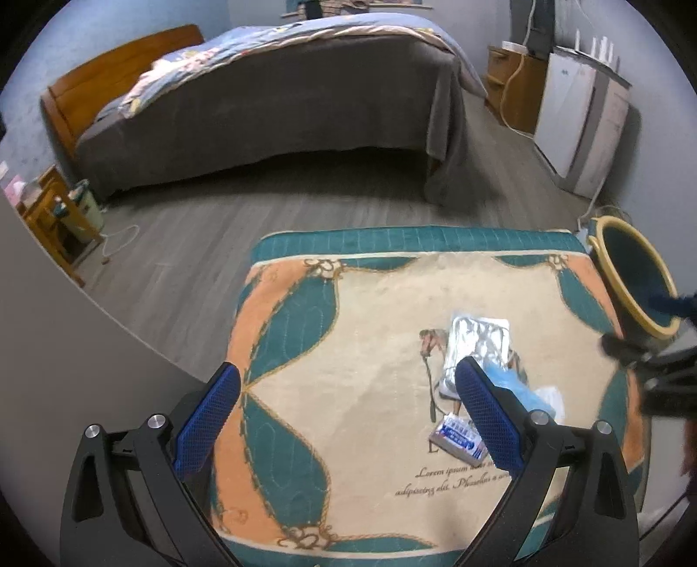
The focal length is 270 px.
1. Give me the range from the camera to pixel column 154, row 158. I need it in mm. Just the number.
834
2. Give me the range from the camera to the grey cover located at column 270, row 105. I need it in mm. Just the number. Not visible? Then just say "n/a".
646
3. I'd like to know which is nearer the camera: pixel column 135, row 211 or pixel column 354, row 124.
pixel column 354, row 124
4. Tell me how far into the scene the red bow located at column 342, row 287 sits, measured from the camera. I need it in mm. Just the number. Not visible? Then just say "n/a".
n/a
